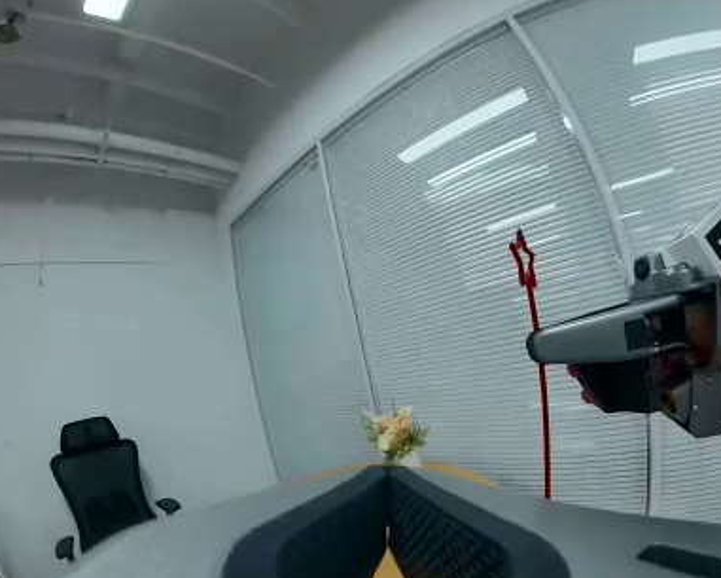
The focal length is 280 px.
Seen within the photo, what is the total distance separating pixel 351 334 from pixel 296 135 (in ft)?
4.385

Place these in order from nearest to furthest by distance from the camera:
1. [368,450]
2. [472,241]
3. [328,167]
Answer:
1. [472,241]
2. [368,450]
3. [328,167]

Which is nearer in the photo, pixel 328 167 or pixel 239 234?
pixel 328 167

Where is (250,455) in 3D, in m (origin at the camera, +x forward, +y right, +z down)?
(1.977, -0.900, 1.300)

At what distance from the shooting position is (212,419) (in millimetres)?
1915

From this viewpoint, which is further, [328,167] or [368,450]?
[328,167]

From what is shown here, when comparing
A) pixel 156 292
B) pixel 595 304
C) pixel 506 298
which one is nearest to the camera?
pixel 595 304

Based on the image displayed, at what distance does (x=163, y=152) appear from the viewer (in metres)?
1.732

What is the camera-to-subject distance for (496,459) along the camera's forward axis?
36.30 inches

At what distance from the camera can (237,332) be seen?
2191 millimetres

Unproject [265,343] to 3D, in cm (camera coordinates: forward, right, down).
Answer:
(193.9, -66.8, 37.5)

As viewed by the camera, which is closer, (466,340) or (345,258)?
(466,340)

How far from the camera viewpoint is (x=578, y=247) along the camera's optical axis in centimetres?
80.7

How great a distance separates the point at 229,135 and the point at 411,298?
7.851ft

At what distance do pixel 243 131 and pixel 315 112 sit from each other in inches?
38.42

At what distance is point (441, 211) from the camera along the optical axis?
113.5 cm

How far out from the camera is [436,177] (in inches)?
45.54

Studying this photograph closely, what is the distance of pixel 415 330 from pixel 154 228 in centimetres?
222.5

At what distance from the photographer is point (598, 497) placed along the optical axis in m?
0.655

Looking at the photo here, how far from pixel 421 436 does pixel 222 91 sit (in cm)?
297.1

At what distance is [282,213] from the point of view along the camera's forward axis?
6.013 ft

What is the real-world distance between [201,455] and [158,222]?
186.5cm

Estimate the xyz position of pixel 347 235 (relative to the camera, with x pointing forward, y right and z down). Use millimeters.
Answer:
(1463, -69, -272)
